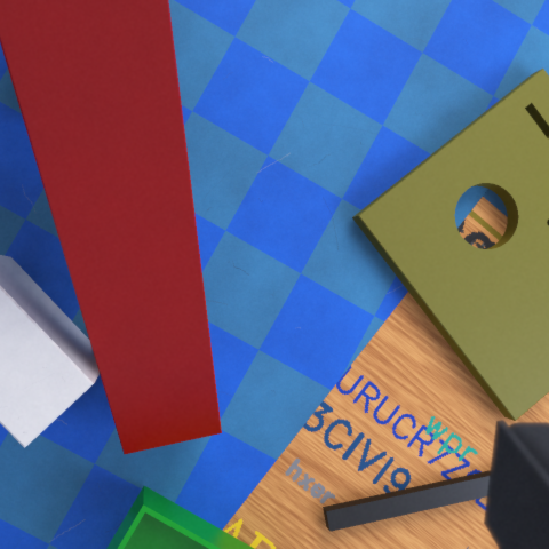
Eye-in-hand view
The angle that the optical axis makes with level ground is 80 deg.
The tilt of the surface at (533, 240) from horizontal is 0 deg.
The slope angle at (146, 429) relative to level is 43 deg.
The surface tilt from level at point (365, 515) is 0 deg.
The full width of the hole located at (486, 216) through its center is 4 cm.
